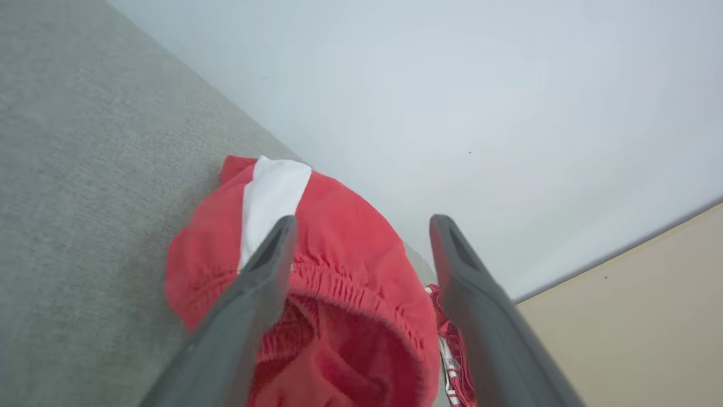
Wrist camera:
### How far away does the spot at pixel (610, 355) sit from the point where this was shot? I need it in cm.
85.9 centimetres.

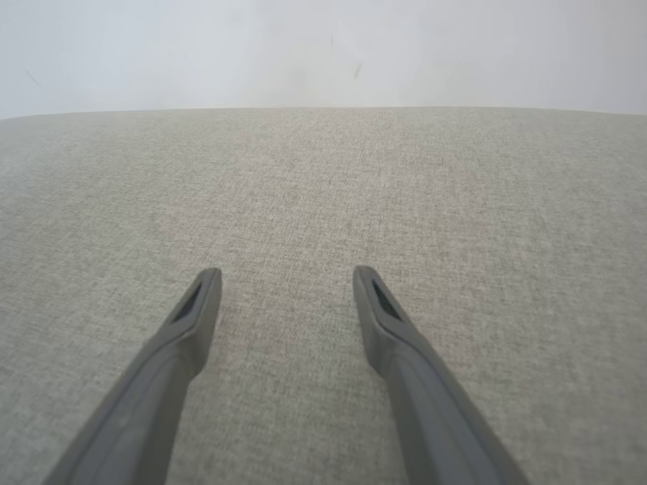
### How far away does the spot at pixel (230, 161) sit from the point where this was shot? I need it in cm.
20.5 centimetres.

